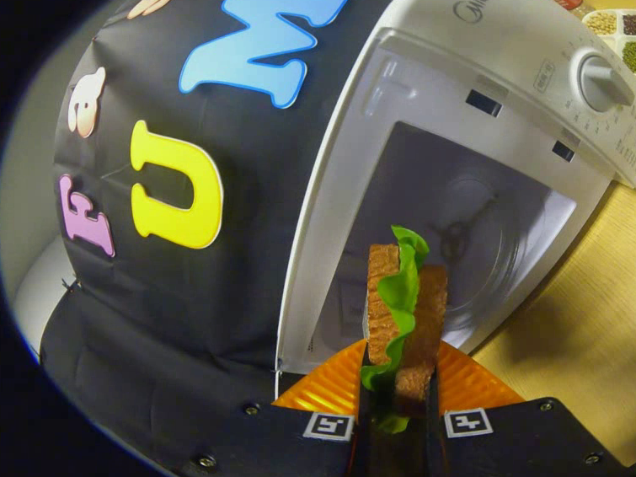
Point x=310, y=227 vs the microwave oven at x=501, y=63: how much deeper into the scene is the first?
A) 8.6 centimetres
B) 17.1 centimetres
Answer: A
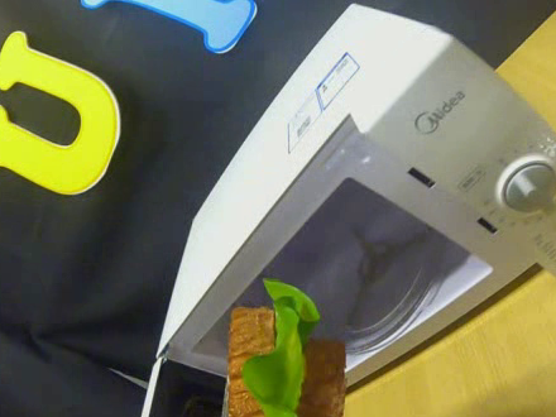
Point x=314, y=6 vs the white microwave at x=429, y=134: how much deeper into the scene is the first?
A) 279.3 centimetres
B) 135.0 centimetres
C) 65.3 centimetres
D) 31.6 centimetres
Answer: D
